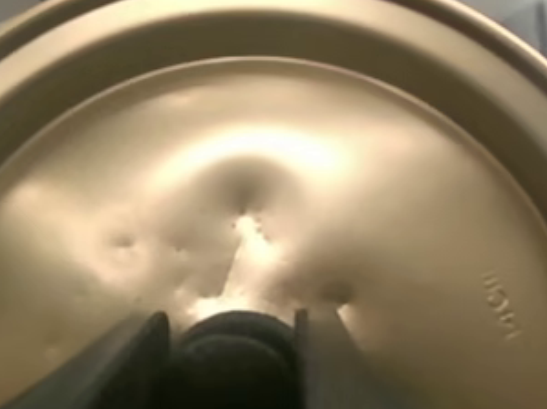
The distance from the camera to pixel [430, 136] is 0.161 m.
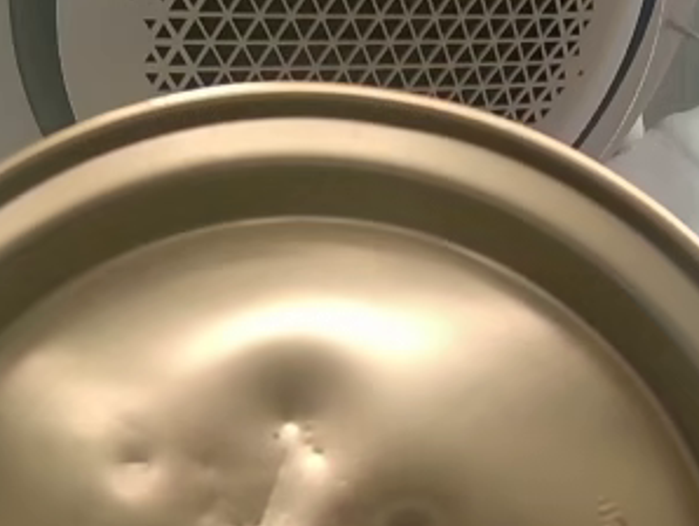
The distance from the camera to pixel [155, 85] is 1.041 m.
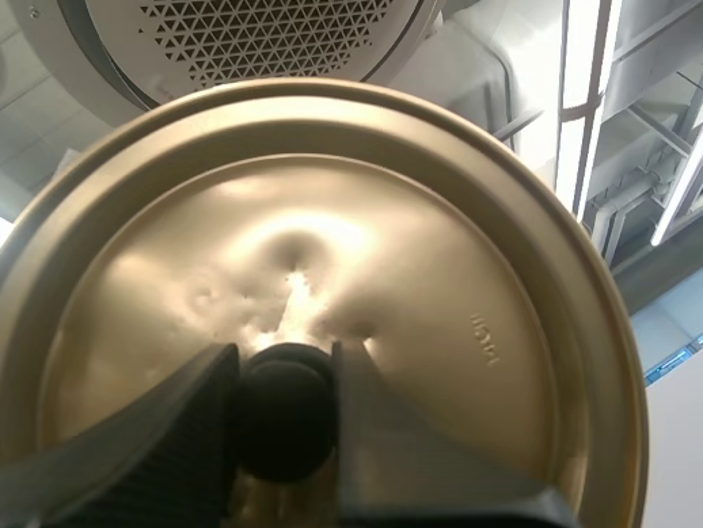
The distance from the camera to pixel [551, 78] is 1.905 m.
